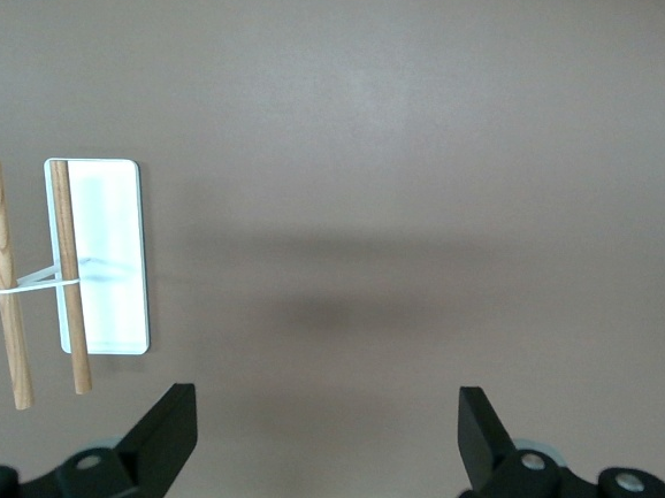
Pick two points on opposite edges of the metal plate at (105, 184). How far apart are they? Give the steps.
True size ~ 23.8 cm
Edges: (91, 158), (103, 354)
Size in pixels = sqrt((103 - 91)**2 + (354 - 158)**2) = 196 px
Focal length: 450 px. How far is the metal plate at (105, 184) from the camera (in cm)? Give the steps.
Depth = focal length * true size / size in pixels = 450 * 23.8 / 196 = 54.6 cm
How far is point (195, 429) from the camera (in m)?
0.151
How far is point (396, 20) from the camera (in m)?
0.490
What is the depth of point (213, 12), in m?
0.490
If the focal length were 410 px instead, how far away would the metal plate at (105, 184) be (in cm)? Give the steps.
Depth = focal length * true size / size in pixels = 410 * 23.8 / 196 = 49.8 cm
